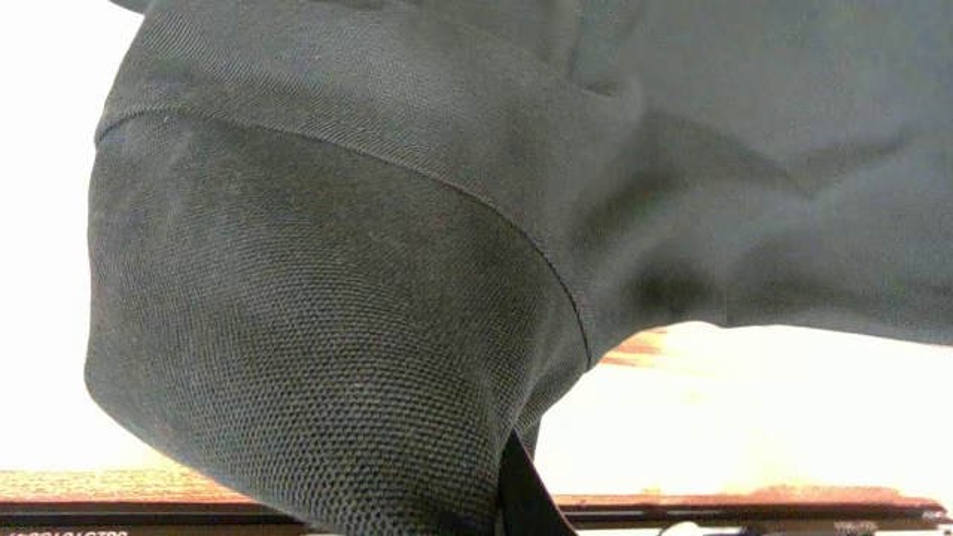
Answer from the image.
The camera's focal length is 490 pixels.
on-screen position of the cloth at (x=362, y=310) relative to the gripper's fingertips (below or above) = above
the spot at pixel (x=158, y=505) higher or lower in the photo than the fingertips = lower
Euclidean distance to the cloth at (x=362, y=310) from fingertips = 34 mm
